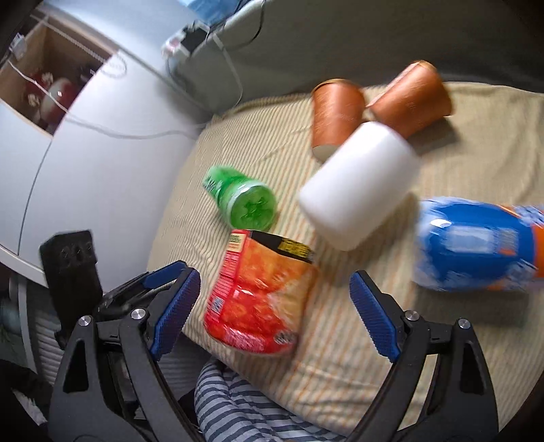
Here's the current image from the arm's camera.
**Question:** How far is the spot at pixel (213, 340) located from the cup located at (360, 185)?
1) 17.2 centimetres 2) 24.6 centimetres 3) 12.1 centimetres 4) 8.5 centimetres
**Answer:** 2

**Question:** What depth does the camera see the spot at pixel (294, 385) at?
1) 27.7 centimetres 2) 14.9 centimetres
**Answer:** 2

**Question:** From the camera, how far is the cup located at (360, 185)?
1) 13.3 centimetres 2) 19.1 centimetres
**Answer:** 1

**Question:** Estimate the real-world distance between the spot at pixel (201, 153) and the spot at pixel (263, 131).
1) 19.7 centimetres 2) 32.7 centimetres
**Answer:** 1

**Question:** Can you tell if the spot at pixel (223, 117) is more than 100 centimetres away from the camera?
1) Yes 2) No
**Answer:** 2

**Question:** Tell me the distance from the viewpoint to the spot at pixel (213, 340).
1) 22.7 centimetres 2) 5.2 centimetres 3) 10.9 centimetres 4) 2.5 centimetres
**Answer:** 1

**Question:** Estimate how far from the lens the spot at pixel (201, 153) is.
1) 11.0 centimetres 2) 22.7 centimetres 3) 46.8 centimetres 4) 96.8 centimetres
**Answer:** 3

